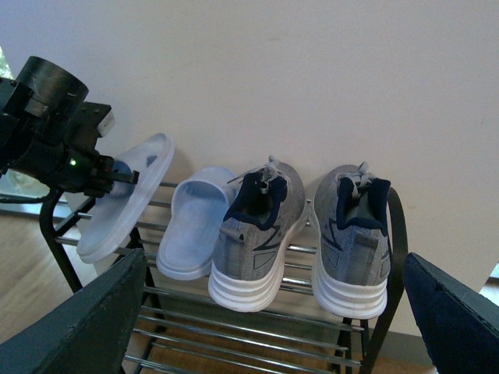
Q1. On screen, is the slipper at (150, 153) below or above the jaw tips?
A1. above

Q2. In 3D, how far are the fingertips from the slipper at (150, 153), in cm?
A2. 39.9

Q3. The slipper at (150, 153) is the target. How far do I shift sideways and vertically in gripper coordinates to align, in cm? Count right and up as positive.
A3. -15.7, -11.3

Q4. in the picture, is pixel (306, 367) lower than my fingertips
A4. yes

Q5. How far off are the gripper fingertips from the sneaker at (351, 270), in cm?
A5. 23.1

